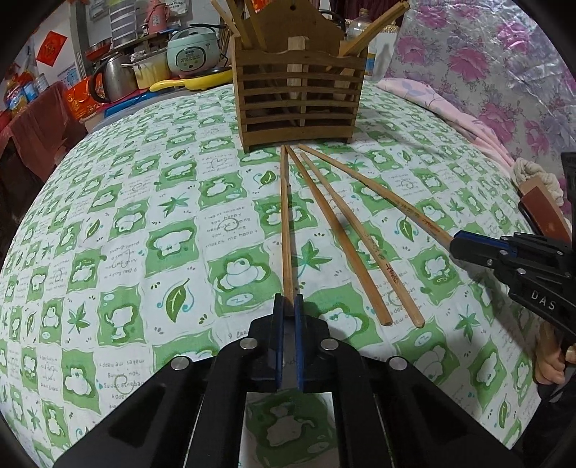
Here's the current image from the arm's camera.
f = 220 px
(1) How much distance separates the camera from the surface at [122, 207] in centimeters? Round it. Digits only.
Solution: 17
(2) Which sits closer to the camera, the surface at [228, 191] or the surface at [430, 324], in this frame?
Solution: surface at [430, 324]
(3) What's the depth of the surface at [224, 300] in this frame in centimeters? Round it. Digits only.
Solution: 13
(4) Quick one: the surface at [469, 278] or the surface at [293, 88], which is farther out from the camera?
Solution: surface at [293, 88]
